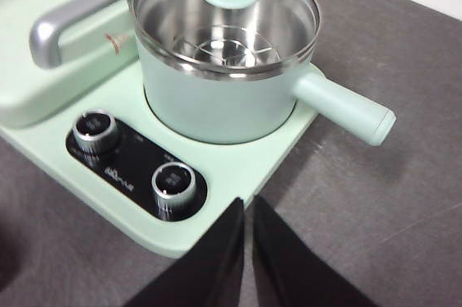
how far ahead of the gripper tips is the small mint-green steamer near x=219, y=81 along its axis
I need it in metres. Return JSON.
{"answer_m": 0.159}
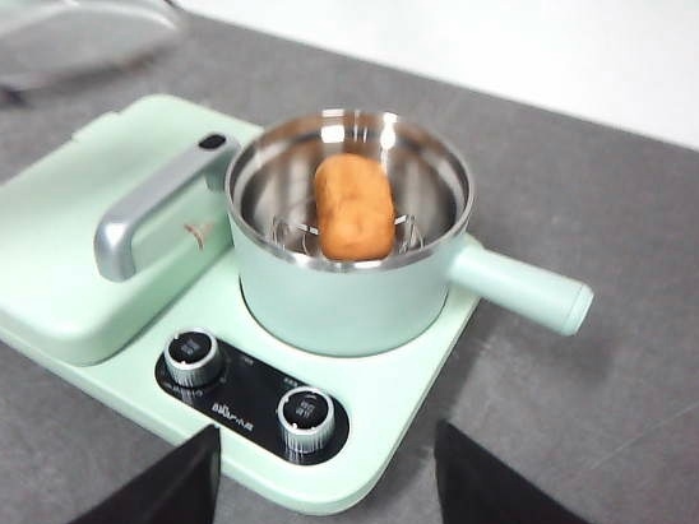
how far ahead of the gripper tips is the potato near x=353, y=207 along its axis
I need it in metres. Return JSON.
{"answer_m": 0.250}
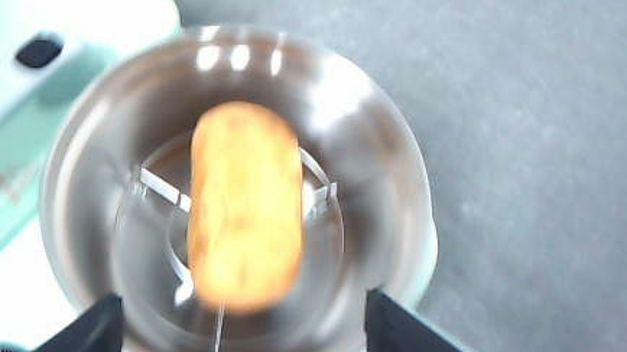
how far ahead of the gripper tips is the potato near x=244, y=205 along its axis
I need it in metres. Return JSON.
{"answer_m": 0.131}
